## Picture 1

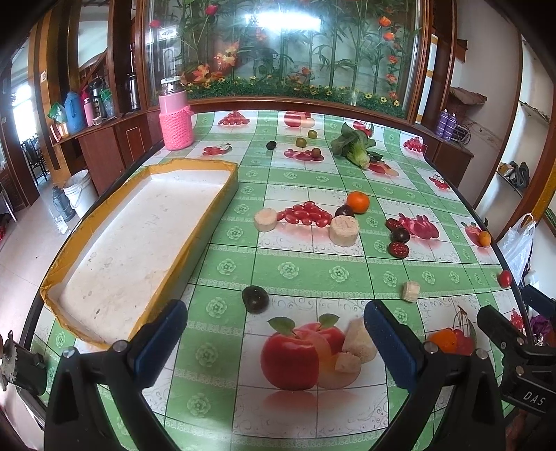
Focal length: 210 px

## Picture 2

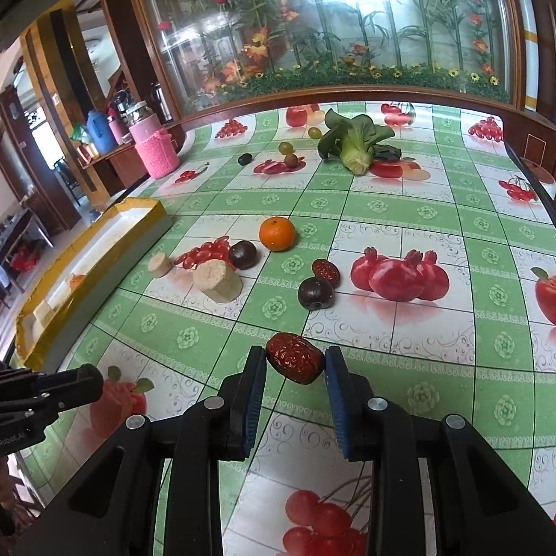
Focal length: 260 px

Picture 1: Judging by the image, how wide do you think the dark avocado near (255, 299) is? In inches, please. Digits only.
0.9
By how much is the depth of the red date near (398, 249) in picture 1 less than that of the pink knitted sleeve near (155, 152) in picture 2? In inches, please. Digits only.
8.5
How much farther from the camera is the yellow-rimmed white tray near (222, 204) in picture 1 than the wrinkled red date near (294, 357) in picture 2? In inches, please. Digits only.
6.0
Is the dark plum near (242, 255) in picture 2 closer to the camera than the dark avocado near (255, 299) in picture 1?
no
